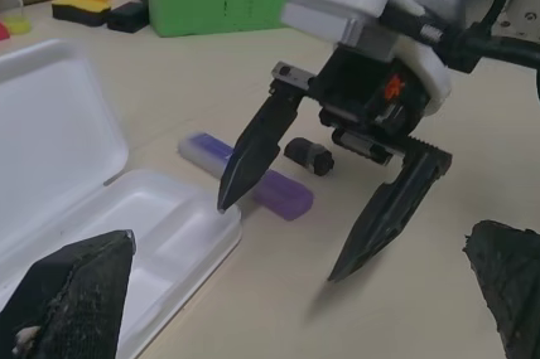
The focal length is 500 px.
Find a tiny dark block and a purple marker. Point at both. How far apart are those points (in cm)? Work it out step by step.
Tiny dark block: at (307, 158), depth ≈ 36.6 cm
Purple marker: at (284, 195), depth ≈ 32.1 cm
Gap across the image ≈ 3.4 cm
Depth gap = 36.6 - 32.1 = 4.5 cm
Straight-line distance = sqrt(gap across the image^2 + depth gap^2) = sqrt(3.4^2 + 4.5^2) = 5.6 cm
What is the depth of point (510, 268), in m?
0.09
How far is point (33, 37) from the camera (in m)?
0.60
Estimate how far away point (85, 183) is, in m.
0.33
